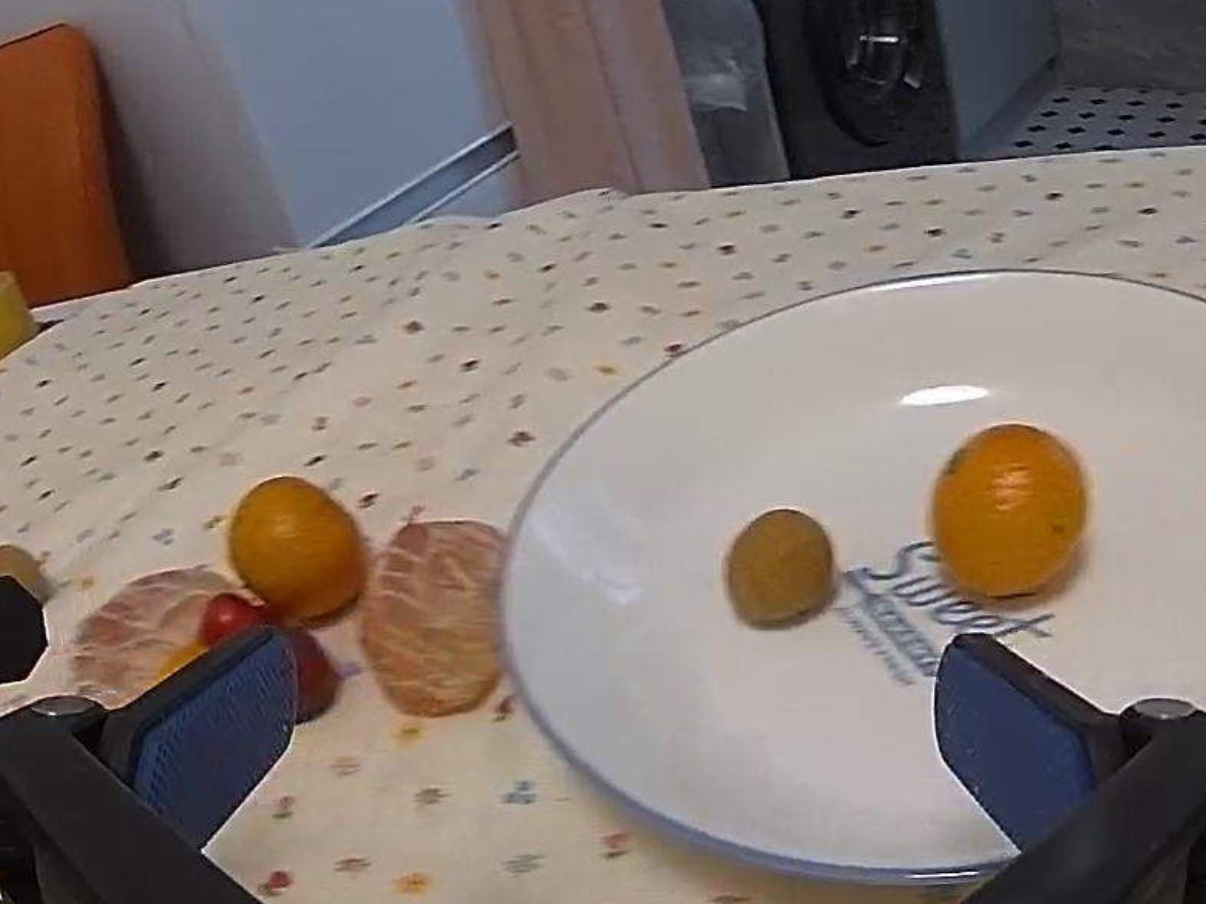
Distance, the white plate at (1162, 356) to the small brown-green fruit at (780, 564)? The distance is about 12.1cm.
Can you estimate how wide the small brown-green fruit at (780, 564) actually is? That'd be about 2.7cm.
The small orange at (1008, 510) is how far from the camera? Roughly 24.4cm.
